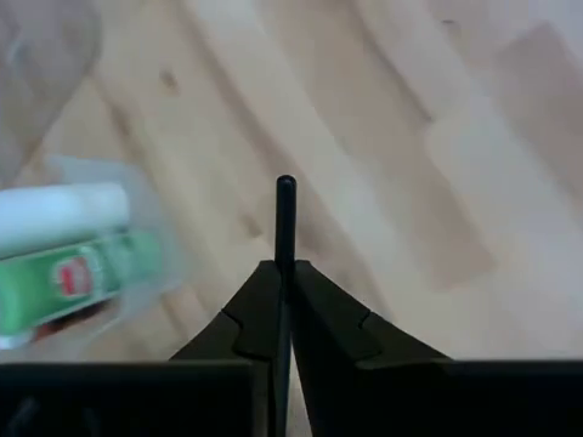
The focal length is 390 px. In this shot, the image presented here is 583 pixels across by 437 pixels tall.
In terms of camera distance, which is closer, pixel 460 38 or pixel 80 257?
pixel 460 38

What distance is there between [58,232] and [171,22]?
19.2 centimetres

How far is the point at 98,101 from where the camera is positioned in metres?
0.360

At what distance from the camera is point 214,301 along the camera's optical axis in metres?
0.336

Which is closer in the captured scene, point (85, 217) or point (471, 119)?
point (471, 119)

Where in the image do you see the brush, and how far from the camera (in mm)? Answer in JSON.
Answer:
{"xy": [286, 225], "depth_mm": 106}

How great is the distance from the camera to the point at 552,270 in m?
0.238

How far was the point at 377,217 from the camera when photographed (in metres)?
0.272

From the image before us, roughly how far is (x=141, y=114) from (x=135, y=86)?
26mm

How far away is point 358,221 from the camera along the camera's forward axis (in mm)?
278

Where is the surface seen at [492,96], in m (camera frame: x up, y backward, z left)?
(0.070, -0.238, -0.115)

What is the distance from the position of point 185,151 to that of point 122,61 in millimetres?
107

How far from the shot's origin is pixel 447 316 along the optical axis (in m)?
0.264

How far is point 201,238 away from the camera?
0.333 meters

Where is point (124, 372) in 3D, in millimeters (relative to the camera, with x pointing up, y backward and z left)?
(-14, -34, 15)

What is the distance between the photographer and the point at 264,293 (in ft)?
0.276

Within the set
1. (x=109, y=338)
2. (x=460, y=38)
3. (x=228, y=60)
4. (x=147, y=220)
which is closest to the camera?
(x=460, y=38)

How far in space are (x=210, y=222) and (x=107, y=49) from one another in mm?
190
